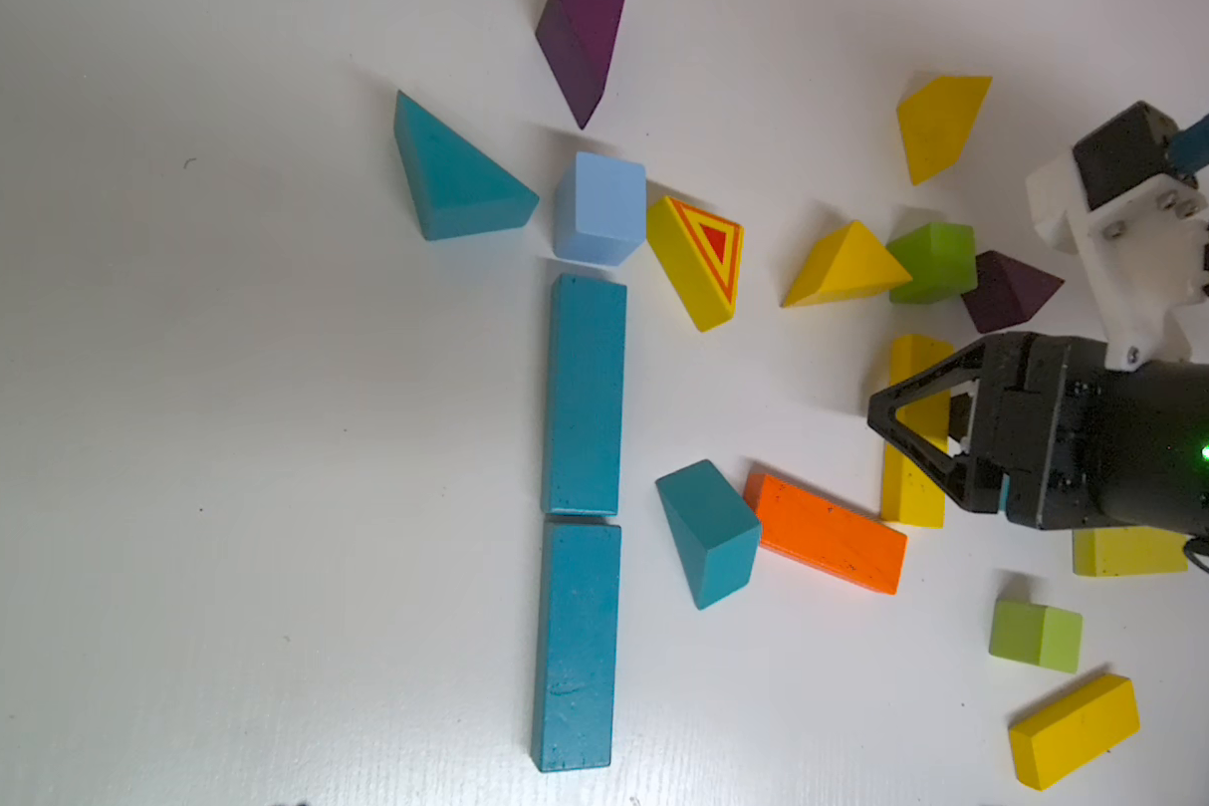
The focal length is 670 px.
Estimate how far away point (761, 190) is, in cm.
32.1
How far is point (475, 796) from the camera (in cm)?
25.6
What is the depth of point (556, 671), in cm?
25.7
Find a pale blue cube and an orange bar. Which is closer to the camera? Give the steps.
Pale blue cube: at (605, 188), depth ≈ 25.7 cm
Orange bar: at (812, 529), depth ≈ 31.0 cm
Compare the depths: 25.7 < 31.0
Closer to the camera: pale blue cube
